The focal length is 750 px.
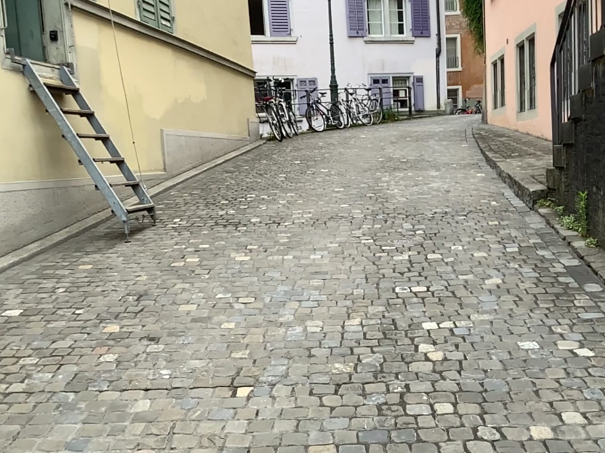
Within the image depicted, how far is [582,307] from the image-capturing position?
4030mm

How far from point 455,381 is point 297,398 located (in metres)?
0.70

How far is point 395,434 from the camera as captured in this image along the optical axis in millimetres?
2810

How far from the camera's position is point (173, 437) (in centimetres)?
287

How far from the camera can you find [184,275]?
196 inches

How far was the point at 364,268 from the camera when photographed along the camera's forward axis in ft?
16.1

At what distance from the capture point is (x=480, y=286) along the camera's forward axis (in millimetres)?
4459

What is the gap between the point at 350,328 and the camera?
12.8 ft

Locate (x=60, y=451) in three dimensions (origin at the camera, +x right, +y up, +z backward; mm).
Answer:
(-889, -832, -2808)

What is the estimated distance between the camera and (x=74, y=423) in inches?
119

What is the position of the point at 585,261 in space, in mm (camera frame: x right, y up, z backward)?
(1849, -229, -4806)

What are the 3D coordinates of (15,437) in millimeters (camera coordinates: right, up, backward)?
(-1100, -811, -2928)

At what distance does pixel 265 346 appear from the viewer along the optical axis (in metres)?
3.72
